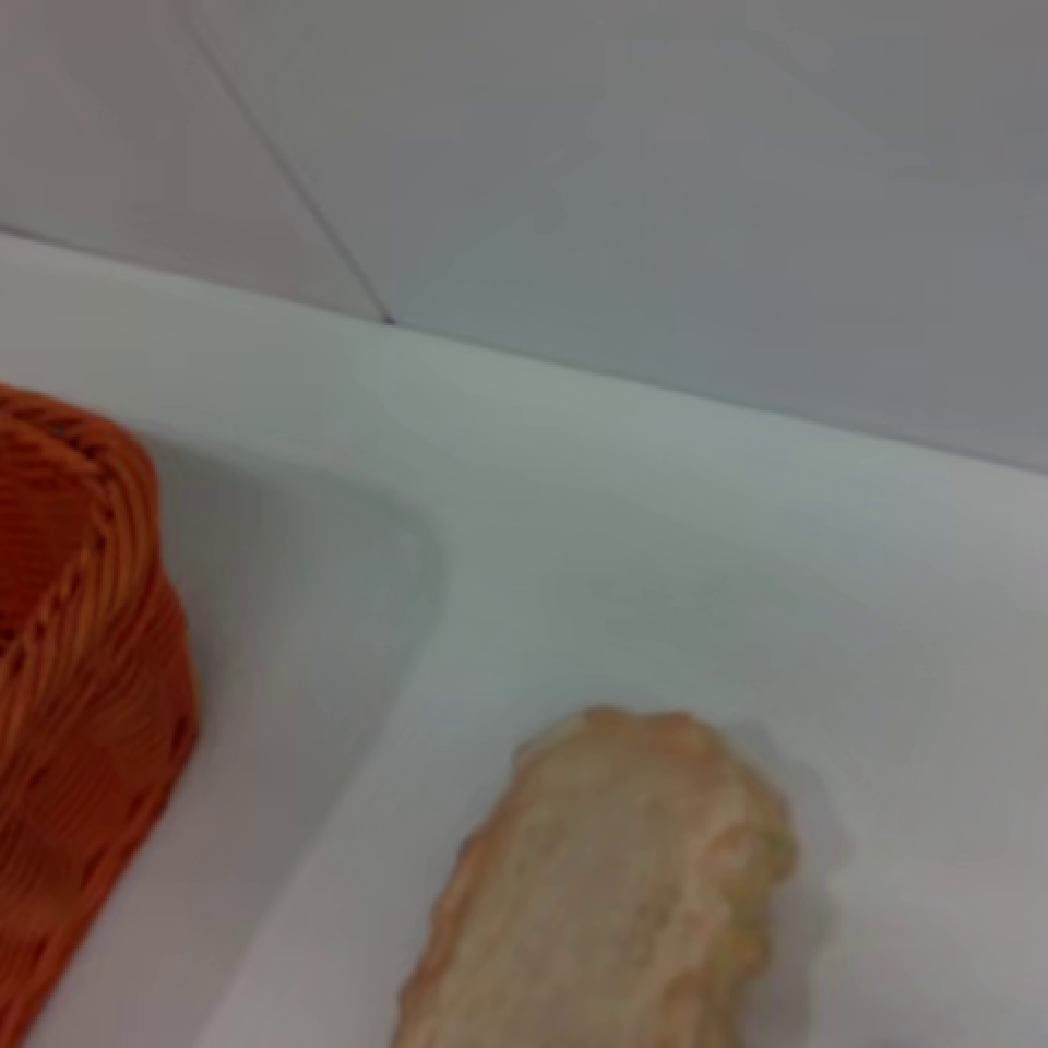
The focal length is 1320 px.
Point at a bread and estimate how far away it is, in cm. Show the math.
Location: (599, 922)
Edge pixels: (453, 878), (780, 878)
Apparent span = 780 − 453 = 327 px
Real span ≈ 6.5 cm
Distance = focal length × real span / apparent span = 1320 × 6.5 / 327 = 26.2 cm
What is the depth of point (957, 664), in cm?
28.9
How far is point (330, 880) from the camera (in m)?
0.316
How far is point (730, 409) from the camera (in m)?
0.347
